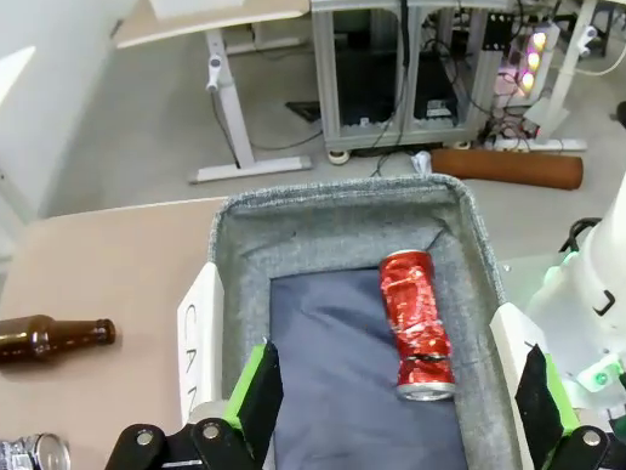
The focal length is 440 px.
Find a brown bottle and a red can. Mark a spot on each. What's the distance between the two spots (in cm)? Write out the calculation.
Brown bottle: pixel (40, 339), depth ≈ 34.7 cm
Red can: pixel (416, 323), depth ≈ 36.2 cm
Offset in the image plane ≈ 36.7 cm
Depth offset = 36.2 − 34.7 = 1.5 cm
Total distance = √(offset in the image plane² + depth offset²) = √(36.7² + 1.5²) = 36.7 cm
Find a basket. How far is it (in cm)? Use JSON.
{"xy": [345, 204], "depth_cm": 38.5}
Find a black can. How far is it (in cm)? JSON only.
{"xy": [22, 456], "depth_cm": 28.1}
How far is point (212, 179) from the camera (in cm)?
169.9
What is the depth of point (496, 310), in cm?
32.3
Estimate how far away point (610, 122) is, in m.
1.866
